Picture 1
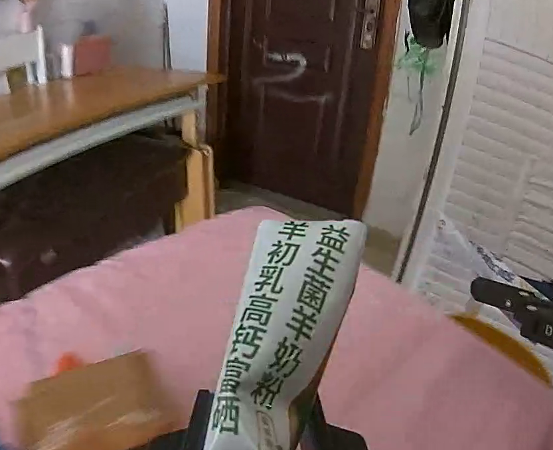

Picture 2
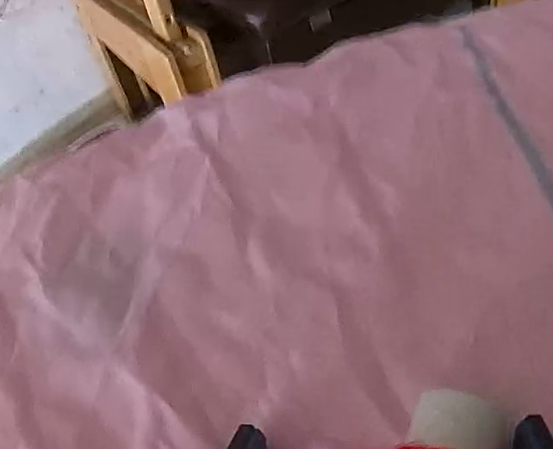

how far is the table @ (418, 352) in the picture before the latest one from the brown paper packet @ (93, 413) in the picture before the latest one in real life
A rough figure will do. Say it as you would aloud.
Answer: ten inches
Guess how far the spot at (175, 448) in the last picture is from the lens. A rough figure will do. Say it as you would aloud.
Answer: five inches
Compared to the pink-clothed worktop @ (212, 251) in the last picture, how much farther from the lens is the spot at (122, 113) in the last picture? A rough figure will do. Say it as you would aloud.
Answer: fifty inches
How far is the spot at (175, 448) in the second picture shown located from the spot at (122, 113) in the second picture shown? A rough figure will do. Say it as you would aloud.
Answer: fifty-six inches
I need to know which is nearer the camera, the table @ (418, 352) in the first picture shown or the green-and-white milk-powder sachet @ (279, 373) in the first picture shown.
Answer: the green-and-white milk-powder sachet
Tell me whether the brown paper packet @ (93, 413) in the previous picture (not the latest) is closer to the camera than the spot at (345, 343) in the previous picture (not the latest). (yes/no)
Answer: yes
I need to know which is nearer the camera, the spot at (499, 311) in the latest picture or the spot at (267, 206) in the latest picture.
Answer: the spot at (499, 311) in the latest picture
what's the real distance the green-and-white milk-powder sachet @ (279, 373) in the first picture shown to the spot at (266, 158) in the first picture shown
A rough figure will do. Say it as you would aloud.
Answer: eighty inches
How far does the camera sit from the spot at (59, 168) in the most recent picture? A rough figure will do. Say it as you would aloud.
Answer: seven inches
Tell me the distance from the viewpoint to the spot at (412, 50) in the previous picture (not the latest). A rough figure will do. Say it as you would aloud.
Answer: fifty-eight inches
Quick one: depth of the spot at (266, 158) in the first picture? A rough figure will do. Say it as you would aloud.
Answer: eighty-two inches
